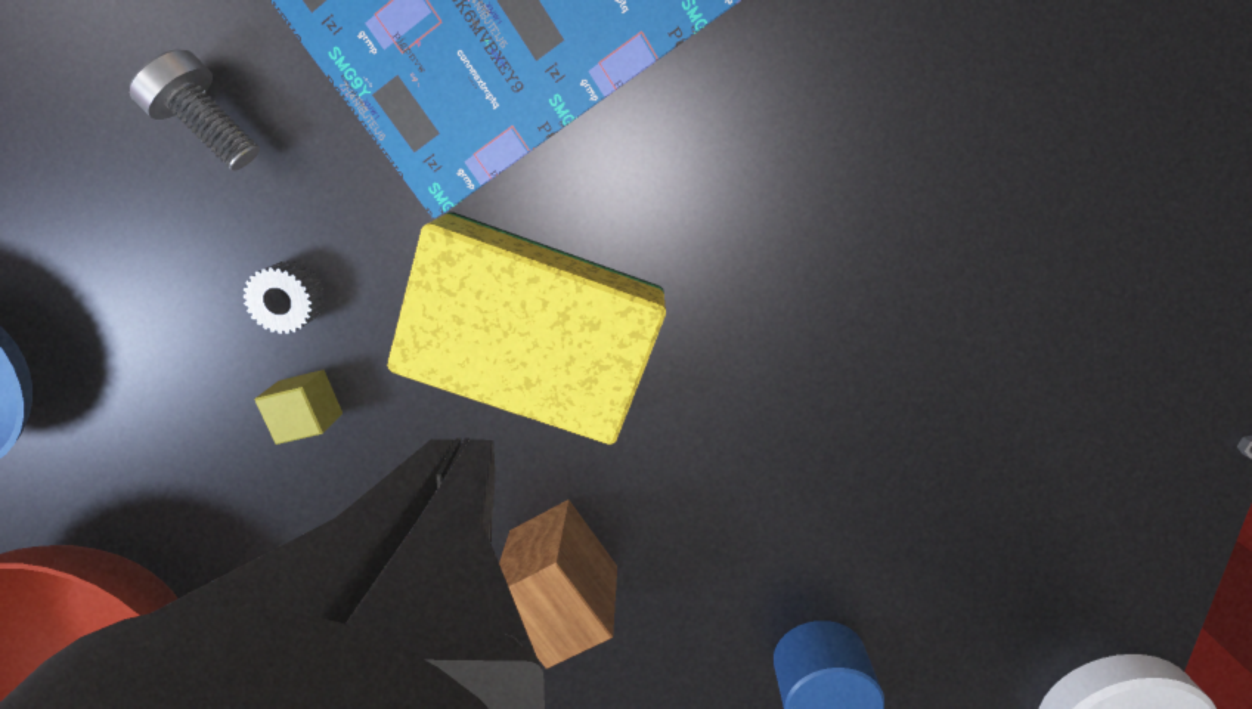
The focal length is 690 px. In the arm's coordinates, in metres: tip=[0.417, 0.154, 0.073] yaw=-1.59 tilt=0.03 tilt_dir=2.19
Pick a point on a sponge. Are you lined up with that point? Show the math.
Sponge: at (526, 327)
Going straight down, the gripper lands at: (544, 302)
Error right in the image ≈ -0.008 m
Error up in the image ≈ -0.011 m
Image right, in the arm's axes = (cos(yaw), sin(yaw)) = (cos(-1.59), sin(-1.59)) = (-0.019, -1.000)
Image up, in the arm's axes = (-sin(yaw), cos(yaw)) = (1.000, -0.019)
Move = error right · image right + error up · image up = -0.008 · (-0.019, -1.000) + (-0.011) · (1.000, -0.019) = (-0.011, 0.008) m
Goal = tip + move = (0.417, 0.154) + (-0.011, 0.008) = (0.406, 0.162) m
Length of the move = √((-0.011)² + 0.008²) = 0.014 m
Lined up (within 0.02 m)? 0.014 < 0.02, so yes
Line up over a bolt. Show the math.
Bolt: at (188, 99)
Going straight down, the gripper lands at: (544, 302)
Error right in the image ≈ -0.146 m
Error up in the image ≈ 0.078 m
Image right, in the arm's axes = (cos(yaw), sin(yaw)) = (cos(-1.59), sin(-1.59)) = (-0.019, -1.000)
Image up, in the arm's axes = (-sin(yaw), cos(yaw)) = (1.000, -0.019)
Move = error right · image right + error up · image up = -0.146 · (-0.019, -1.000) + 0.078 · (1.000, -0.019) = (0.081, 0.145) m
Goal = tip + move = (0.417, 0.154) + (0.081, 0.145) = (0.498, 0.299) m
Length of the move = √(0.081² + 0.145²) = 0.166 m
Lined up before the move (within 0.02 m)? 0.166 ≥ 0.02, so no
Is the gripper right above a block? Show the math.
Block: at (560, 584)
Going straight down, the gripper lands at: (544, 302)
Error right in the image ≈ 0.006 m
Error up in the image ≈ -0.129 m
Image right, in the arm's axes = (cos(yaw), sin(yaw)) = (cos(-1.59), sin(-1.59)) = (-0.019, -1.000)
Image up, in the arm's axes = (-sin(yaw), cos(yaw)) = (1.000, -0.019)
Move = error right · image right + error up · image up = 0.006 · (-0.019, -1.000) + (-0.129) · (1.000, -0.019) = (-0.129, -0.004) m
Goal = tip + move = (0.417, 0.154) + (-0.129, -0.004) = (0.288, 0.150) m
Length of the move = √((-0.129)² + (-0.004)²) = 0.129 m
Lined up (within 0.02 m)? 0.129 ≥ 0.02, so no
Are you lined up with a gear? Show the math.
Gear: at (272, 299)
Going straight down, the gripper lands at: (544, 302)
Error right in the image ≈ -0.132 m
Error up in the image ≈ -0.009 m
Image right, in the arm's axes = (cos(yaw), sin(yaw)) = (cos(-1.59), sin(-1.59)) = (-0.019, -1.000)
Image up, in the arm's axes = (-sin(yaw), cos(yaw)) = (1.000, -0.019)
Move = error right · image right + error up · image up = -0.132 · (-0.019, -1.000) + (-0.009) · (1.000, -0.019) = (-0.006, 0.132) m
Goal = tip + move = (0.417, 0.154) + (-0.006, 0.132) = (0.411, 0.286) m
Length of the move = √((-0.006)² + 0.132²) = 0.132 m
Lined up (within 0.02 m)? 0.132 ≥ 0.02, so no
